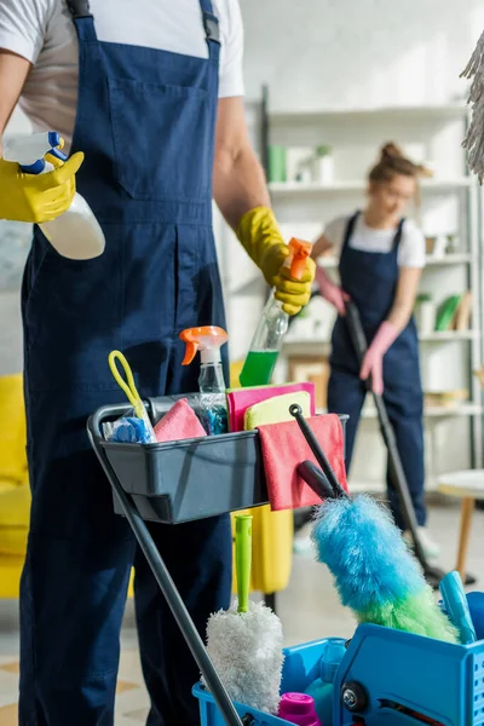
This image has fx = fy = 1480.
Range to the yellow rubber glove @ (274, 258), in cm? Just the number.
267
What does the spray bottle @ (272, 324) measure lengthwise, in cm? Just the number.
26
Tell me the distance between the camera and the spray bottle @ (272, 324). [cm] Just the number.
258
